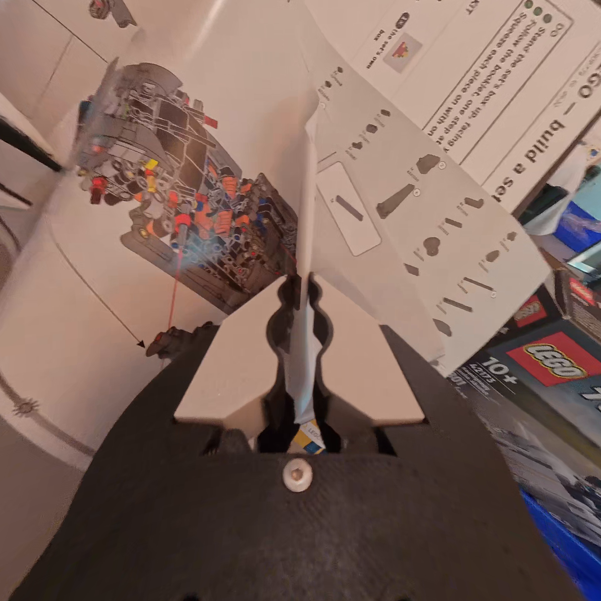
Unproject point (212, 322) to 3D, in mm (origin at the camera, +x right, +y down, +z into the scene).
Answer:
(-46, 12, 132)

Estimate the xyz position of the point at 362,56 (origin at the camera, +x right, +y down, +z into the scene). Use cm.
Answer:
(3.5, -13.8, 14.3)

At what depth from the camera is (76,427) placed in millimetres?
93

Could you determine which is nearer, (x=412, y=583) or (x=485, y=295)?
(x=412, y=583)

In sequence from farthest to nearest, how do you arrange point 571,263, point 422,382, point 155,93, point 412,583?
point 571,263 > point 155,93 > point 422,382 > point 412,583

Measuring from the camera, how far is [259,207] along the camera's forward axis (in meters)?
0.138

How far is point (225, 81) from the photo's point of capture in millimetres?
119

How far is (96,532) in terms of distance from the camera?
0.043m

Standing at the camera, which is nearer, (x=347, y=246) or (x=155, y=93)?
(x=155, y=93)

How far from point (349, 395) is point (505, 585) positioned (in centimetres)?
3.9

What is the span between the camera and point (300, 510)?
0.045 metres

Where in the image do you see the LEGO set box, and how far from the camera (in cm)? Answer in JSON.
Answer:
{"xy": [536, 367], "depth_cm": 19.5}

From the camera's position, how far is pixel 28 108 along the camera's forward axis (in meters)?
0.133

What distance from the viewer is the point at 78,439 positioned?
0.306 ft

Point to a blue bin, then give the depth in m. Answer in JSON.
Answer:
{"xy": [572, 546], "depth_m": 0.266}

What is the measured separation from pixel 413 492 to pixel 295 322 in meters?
0.101

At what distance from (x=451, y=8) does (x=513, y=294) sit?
16.6cm

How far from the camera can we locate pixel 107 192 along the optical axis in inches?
3.92

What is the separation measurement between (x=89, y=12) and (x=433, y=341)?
0.260 metres
